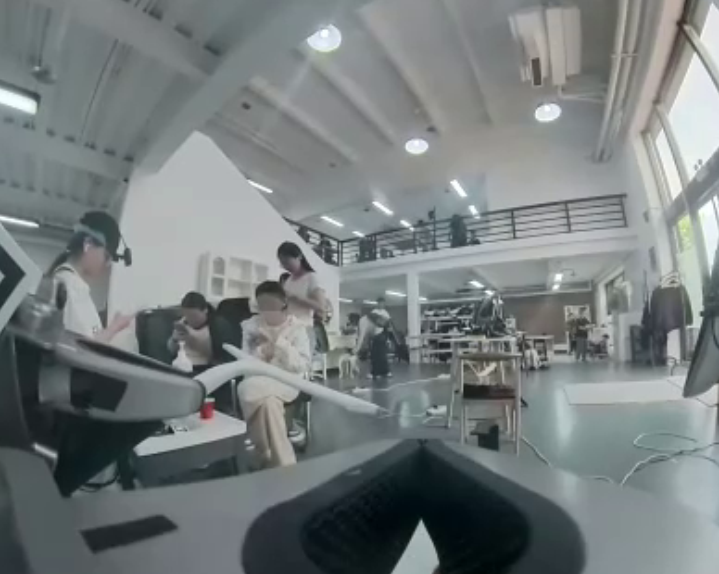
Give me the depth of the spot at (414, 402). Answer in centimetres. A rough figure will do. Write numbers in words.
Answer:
two hundred ninety-four centimetres
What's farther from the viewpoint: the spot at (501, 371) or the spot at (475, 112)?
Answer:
the spot at (475, 112)
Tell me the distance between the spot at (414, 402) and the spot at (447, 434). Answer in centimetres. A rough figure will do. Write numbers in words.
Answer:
one hundred eight centimetres
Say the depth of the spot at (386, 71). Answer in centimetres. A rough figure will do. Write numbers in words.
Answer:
four hundred seventy-eight centimetres
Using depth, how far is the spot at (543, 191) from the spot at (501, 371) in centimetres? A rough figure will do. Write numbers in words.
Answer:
four hundred eighty-five centimetres
